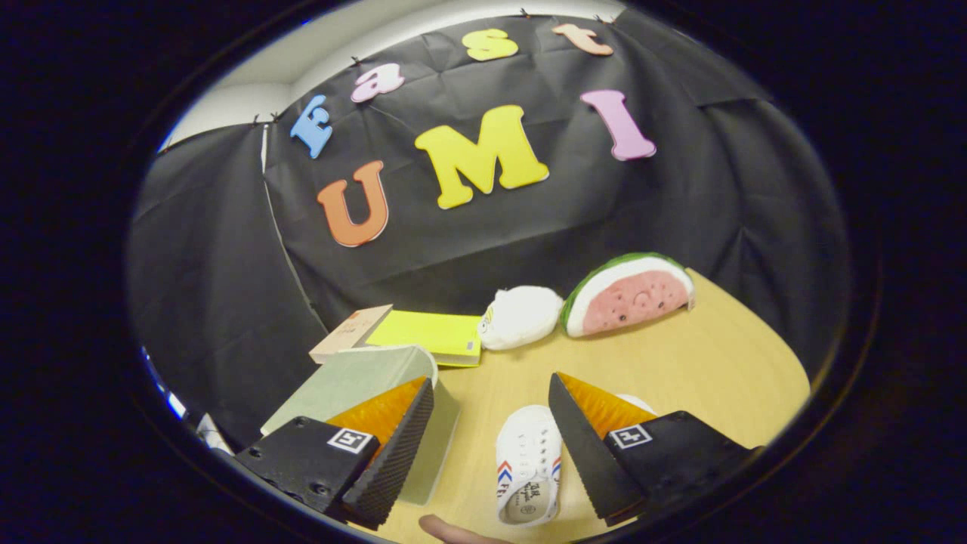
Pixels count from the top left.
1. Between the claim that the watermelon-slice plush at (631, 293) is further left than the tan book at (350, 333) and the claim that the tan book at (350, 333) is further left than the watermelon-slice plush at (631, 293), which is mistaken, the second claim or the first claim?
The first claim
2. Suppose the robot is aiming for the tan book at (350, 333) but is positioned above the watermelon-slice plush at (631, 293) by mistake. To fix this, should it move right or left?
Left
